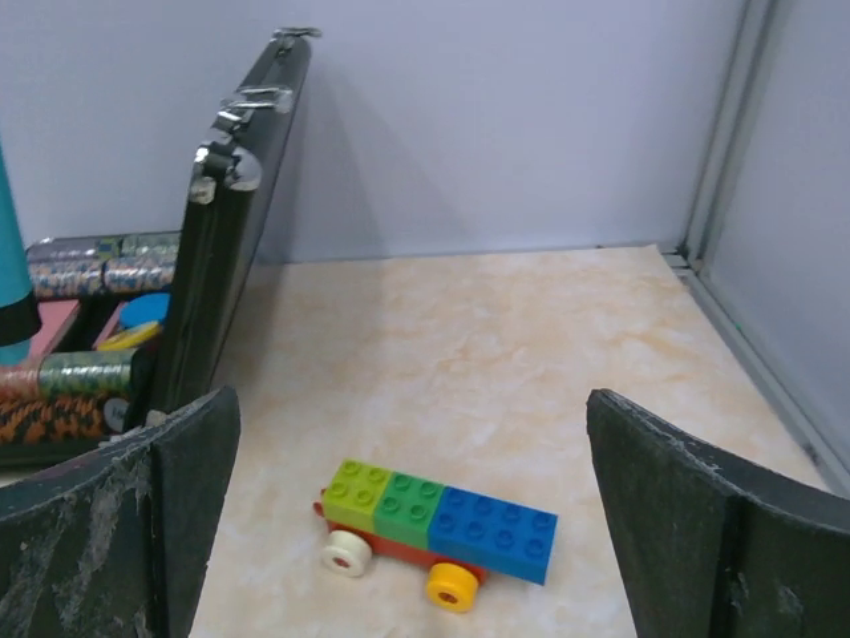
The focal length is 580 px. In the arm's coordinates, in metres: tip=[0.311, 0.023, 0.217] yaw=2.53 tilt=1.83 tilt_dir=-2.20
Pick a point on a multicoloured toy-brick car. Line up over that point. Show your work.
Multicoloured toy-brick car: pixel (461, 532)
Spot straight below the gripper: below the image
Gap right in the image ≈ 0.015 m
Gap up in the image ≈ 0.076 m
Image right, in the arm's axes = (cos(yaw), sin(yaw)) = (cos(2.53), sin(2.53)) = (-0.819, 0.574)
Image up, in the arm's axes = (-sin(yaw), cos(yaw)) = (-0.574, -0.819)
Move = gap right × image right + gap up × image up = 0.015 × (-0.819, 0.574) + 0.076 × (-0.574, -0.819) = (-0.056, -0.054) m
Target = tip + move = (0.311, 0.023) + (-0.056, -0.054) = (0.255, -0.031) m
Distance to move = √((-0.056)² + (-0.054)²) = 0.078 m
Lined up before moving (within 0.02 m)? 0.078 ≥ 0.02, so no
